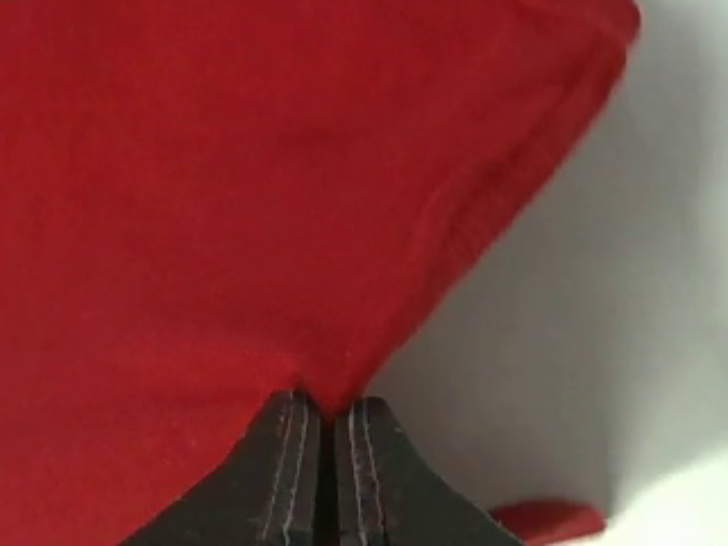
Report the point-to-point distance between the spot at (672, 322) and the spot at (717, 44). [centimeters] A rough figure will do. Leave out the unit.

9

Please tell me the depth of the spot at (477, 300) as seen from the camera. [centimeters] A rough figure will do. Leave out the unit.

33

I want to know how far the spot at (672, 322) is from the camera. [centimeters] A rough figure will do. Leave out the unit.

30

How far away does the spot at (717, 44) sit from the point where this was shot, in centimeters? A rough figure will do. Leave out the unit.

29

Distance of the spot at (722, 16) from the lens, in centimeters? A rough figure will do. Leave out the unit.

29

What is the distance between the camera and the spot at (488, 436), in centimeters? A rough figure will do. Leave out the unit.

33

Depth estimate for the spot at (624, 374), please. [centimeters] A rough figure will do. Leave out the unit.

30

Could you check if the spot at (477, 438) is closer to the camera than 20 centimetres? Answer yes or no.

No.

